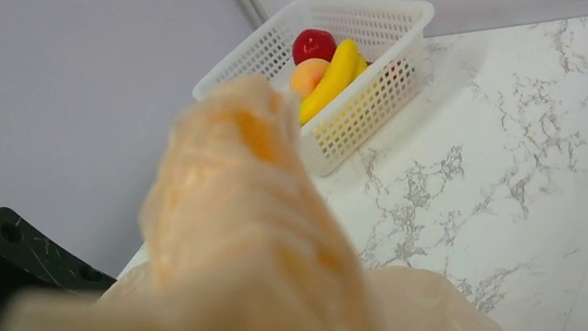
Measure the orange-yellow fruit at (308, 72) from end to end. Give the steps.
Physical size ~ 5.5 cm
Endpoints: (296, 91), (317, 59)
Size in pixels = sqrt((317 - 296)**2 + (91 - 59)**2) = 38 px
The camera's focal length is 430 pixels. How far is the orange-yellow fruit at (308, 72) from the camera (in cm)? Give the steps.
Depth = focal length * physical size / size in pixels = 430 * 5.5 / 38 = 62.2 cm
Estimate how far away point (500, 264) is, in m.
0.374
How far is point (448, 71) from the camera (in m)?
0.575
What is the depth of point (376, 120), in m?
0.556
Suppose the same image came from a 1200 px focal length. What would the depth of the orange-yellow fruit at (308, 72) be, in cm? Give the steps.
Depth = focal length * physical size / size in pixels = 1200 * 5.5 / 38 = 173.7 cm
